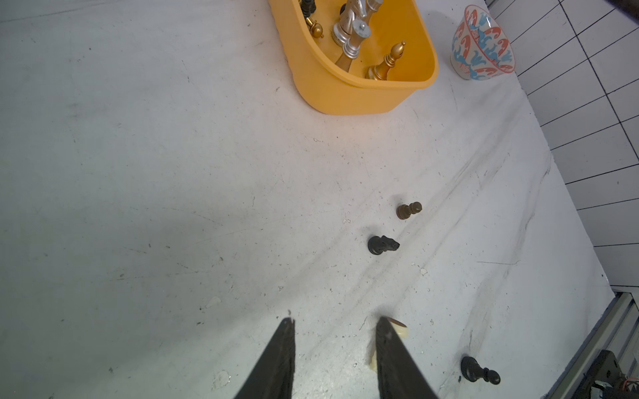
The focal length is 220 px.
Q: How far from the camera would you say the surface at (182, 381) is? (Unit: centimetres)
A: 14.2
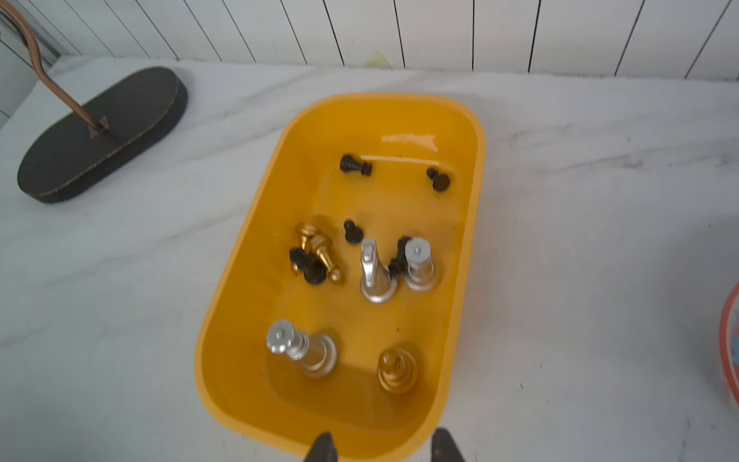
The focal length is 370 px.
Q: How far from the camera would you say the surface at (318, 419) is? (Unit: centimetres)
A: 26.2
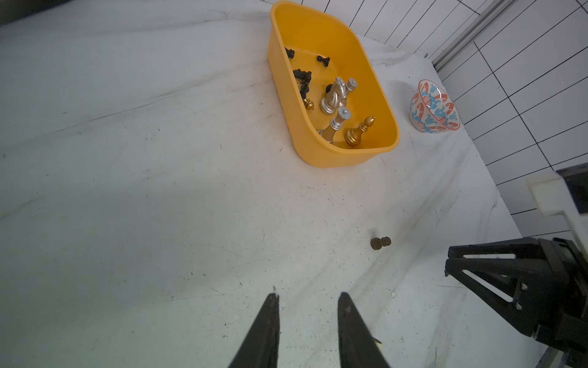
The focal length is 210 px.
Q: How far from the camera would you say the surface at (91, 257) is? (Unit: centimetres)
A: 16.6
